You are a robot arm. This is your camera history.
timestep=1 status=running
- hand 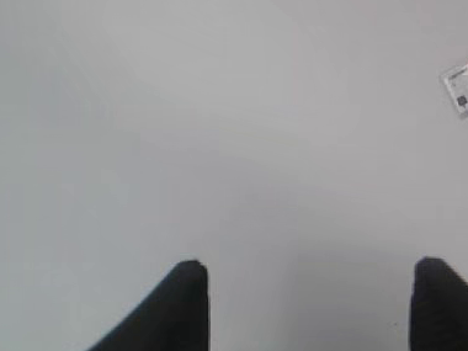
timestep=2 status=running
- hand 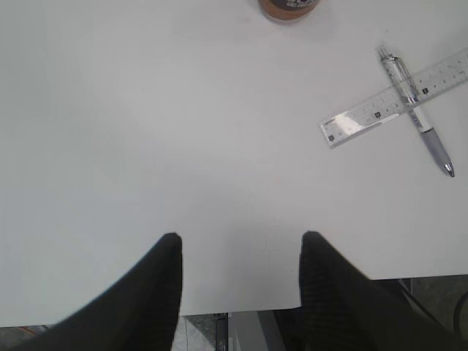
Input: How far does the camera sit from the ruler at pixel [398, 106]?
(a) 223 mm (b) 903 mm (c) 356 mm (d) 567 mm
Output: c
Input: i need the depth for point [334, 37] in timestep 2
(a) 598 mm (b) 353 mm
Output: b
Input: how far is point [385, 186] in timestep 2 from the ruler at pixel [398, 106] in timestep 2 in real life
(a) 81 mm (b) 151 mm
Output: a
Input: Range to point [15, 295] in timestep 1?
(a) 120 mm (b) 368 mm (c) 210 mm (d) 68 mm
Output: b
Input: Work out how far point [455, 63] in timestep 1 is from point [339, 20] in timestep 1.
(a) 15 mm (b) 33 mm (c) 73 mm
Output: c
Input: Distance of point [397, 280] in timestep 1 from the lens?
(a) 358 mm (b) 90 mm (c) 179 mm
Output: a
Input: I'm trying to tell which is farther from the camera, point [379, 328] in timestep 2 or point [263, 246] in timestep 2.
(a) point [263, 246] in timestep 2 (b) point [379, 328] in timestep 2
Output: a
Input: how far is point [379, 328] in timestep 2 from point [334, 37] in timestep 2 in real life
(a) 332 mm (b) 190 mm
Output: a
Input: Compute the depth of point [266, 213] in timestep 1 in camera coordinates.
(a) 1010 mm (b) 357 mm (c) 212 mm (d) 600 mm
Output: b
